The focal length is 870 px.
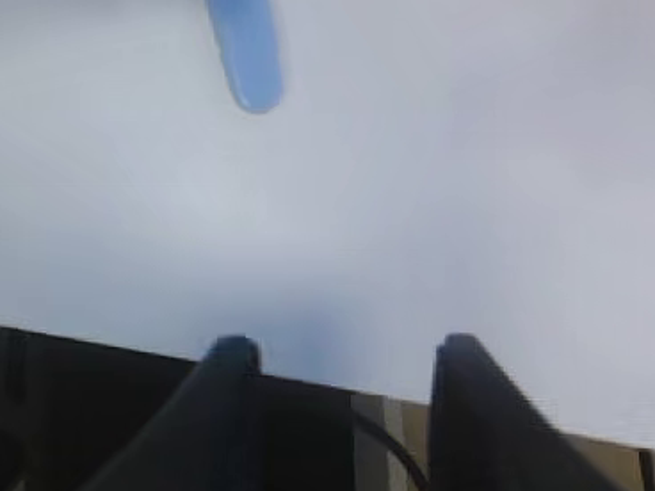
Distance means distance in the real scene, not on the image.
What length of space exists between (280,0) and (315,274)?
0.084 meters

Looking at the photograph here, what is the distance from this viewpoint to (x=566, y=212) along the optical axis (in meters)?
0.282

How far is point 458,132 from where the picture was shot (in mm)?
265

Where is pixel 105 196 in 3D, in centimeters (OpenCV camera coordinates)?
(-6.3, -1.4, 24.9)

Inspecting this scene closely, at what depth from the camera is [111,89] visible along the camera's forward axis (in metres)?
0.239

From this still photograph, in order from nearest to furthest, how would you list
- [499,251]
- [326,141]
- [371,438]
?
[326,141] → [499,251] → [371,438]

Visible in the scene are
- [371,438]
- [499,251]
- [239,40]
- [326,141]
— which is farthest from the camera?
[371,438]

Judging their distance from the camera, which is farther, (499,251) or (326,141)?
(499,251)

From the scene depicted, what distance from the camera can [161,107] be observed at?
0.798 feet

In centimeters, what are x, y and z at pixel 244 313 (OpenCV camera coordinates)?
(-2.5, 2.1, 27.0)

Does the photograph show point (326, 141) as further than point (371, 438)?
No

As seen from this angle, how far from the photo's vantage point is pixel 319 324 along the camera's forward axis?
10.89 inches

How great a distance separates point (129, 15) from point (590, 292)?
172 millimetres

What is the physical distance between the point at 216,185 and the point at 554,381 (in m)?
0.135

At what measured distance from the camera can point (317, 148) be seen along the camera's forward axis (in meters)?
0.257

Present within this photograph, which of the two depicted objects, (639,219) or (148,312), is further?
(639,219)

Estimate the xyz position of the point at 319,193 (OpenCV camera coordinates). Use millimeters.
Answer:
(-2, -16, 262)

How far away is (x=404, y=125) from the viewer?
10.26 inches

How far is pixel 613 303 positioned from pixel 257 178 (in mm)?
129

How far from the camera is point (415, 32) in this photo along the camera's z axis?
0.826ft

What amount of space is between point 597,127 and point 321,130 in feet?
0.292

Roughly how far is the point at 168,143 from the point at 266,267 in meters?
0.048

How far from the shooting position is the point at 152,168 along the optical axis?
249 millimetres
